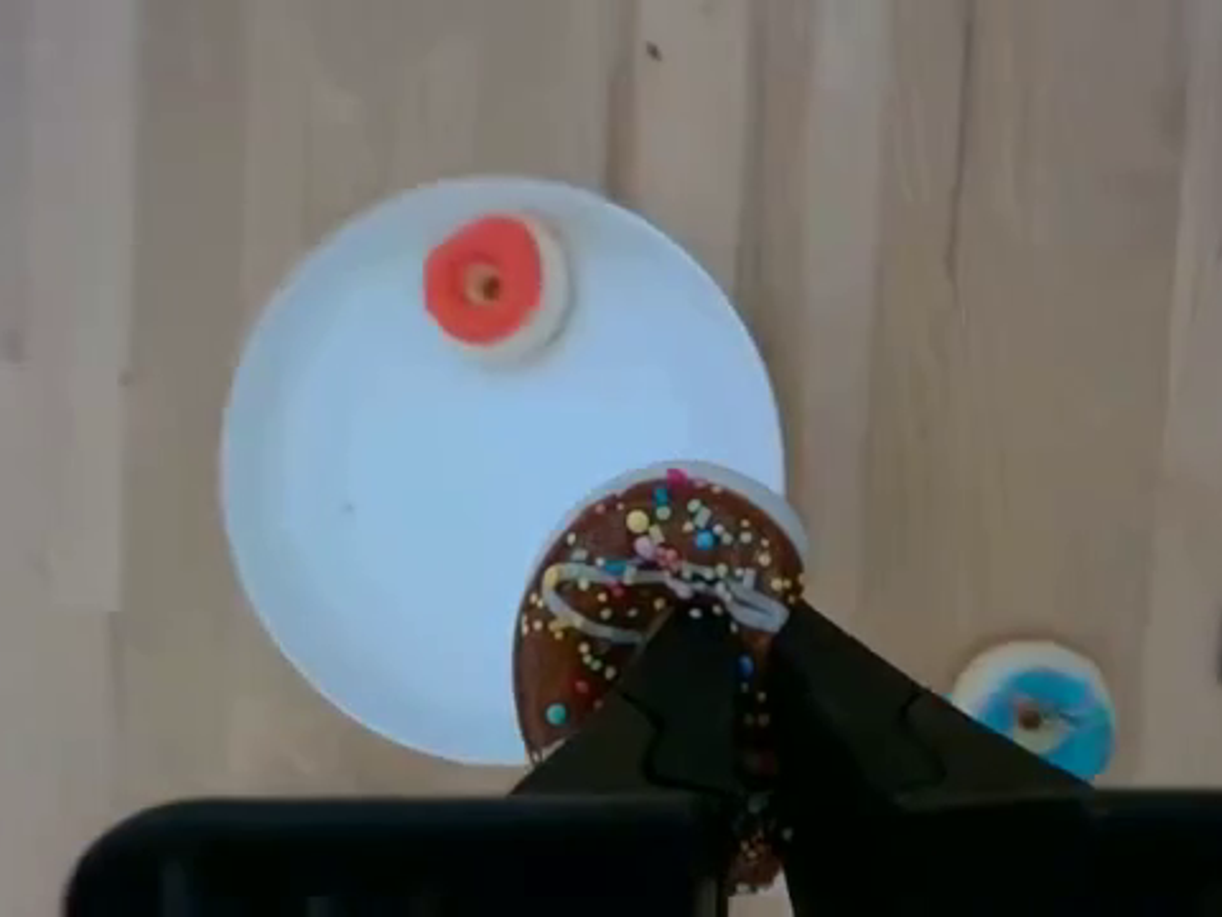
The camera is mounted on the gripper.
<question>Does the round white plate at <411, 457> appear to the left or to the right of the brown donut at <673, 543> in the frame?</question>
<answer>left</answer>
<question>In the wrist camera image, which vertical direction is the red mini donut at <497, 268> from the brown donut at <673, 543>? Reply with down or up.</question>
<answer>up</answer>
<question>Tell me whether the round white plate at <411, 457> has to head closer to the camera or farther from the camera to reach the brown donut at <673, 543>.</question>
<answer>closer</answer>
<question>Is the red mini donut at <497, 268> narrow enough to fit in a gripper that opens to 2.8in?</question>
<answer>yes</answer>
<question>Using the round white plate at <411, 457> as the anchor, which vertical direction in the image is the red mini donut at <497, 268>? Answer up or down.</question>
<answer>up</answer>
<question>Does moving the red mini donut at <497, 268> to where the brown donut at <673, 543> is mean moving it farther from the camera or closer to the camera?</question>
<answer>closer</answer>
